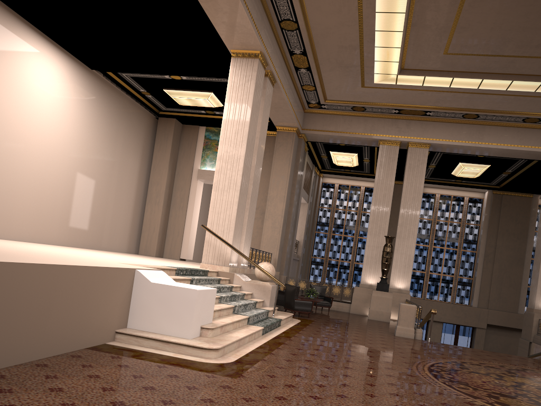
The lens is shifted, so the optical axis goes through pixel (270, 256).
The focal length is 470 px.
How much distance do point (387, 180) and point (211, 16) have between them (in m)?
9.11

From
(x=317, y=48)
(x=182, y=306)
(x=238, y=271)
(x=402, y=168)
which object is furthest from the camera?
(x=402, y=168)

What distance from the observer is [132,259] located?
10631mm

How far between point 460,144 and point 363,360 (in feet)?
38.3

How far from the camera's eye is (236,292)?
407 inches

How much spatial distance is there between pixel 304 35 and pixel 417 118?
634cm

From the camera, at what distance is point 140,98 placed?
1645 cm

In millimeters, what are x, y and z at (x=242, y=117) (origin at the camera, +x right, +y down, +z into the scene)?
(-672, -3362, 11279)

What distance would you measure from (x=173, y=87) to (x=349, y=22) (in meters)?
6.32

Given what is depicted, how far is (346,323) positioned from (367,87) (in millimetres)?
7549

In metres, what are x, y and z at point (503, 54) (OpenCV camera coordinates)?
(5.94, -5.15, 11.88)

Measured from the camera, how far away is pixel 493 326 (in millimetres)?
22293

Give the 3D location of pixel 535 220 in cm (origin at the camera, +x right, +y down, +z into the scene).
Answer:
(1249, -168, 2194)

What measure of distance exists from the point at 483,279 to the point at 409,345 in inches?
561

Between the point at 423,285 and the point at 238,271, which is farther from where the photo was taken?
the point at 423,285

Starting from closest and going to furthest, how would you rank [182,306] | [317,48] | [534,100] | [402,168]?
1. [182,306]
2. [317,48]
3. [534,100]
4. [402,168]

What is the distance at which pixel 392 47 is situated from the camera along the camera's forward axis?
12.1m

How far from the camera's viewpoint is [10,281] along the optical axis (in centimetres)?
418

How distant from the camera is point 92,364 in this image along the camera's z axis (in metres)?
4.79

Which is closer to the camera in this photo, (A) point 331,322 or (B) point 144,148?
(A) point 331,322

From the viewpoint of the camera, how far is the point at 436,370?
7.36 m

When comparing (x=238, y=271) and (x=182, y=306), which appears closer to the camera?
(x=182, y=306)

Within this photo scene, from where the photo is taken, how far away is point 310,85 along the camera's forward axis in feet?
49.5
